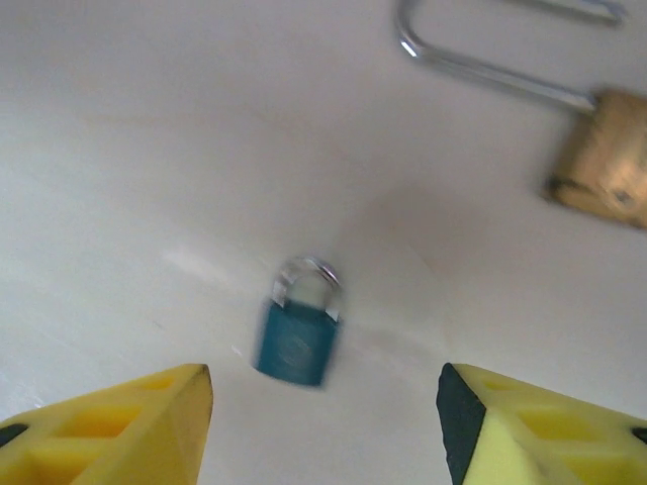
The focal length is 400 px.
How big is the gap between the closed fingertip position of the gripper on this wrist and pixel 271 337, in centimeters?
4.0

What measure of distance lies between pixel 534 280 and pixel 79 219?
0.493ft

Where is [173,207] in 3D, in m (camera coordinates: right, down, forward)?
(-0.049, -0.011, 0.130)

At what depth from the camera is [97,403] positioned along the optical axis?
72mm

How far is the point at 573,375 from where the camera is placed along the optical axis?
4.84 inches

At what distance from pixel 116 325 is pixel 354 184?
0.103 metres

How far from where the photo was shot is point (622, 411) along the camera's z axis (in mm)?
123

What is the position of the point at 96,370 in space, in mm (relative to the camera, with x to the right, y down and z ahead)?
(-88, 50, 154)

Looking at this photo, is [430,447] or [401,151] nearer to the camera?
[401,151]

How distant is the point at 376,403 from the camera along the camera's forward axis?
137mm

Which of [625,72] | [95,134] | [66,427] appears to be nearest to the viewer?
[66,427]

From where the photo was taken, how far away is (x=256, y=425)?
14.9 cm

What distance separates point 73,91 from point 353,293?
0.361 feet

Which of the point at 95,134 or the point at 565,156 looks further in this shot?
the point at 95,134

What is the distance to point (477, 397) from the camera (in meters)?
0.073

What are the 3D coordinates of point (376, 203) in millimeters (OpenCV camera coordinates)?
(16, -12, 119)

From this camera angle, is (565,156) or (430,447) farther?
(430,447)

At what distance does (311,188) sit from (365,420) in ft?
0.275

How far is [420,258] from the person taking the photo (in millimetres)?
121

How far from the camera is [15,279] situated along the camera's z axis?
149mm

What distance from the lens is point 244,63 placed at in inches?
4.50

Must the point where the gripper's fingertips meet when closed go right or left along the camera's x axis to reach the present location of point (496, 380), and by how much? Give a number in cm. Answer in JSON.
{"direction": "right", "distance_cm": 3.5}

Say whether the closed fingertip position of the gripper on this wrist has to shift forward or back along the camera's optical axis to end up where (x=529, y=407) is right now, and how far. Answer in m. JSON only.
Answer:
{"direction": "back", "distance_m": 0.023}

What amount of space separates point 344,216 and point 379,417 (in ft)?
0.239

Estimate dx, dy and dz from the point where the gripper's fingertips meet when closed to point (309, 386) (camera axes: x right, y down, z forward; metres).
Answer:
(-0.005, 0.015, 0.039)

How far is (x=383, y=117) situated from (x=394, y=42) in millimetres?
20

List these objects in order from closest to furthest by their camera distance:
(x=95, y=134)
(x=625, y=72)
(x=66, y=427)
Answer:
(x=66, y=427)
(x=625, y=72)
(x=95, y=134)
